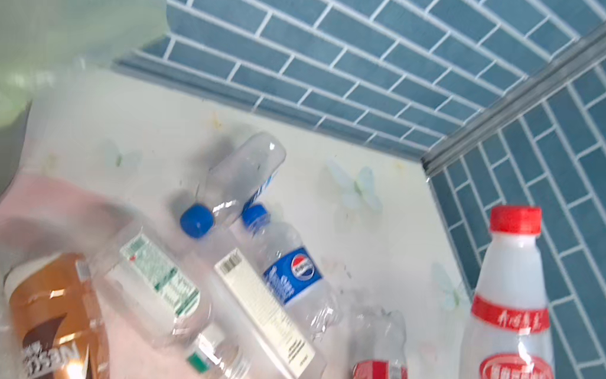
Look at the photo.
Which of the brown bottle at [61, 340] or the spot at [216, 142] is the shorter distance from the camera? Answer: brown bottle at [61, 340]
The spot at [528, 372] and the spot at [388, 39]: distance? Measure in centimeters. Leave out the unit. Answer: 44.8
Which sits closer to the camera, the spot at [528, 372] or the spot at [478, 132], in this frame? Answer: spot at [528, 372]
Looking at this photo, what's the depth of the spot at [388, 39]? Measure in centimeters. Leave out the unit. Answer: 58.6
How far into the scene is the spot at [485, 94], counting from the camera? Measure in centimeters. Leave out the unit. Answer: 75.2
depth from camera for the spot at [430, 147]
Measure in centimeters. Leave out the unit. Answer: 86.4
Does the gap between the lens and the spot at [349, 3] exceed 20 cm? Yes or no? Answer: yes
How far apart, point to point, are the brown bottle at [61, 340] and the spot at [485, 94]? Measure in centimeters. Leave out the unit. Answer: 74.1
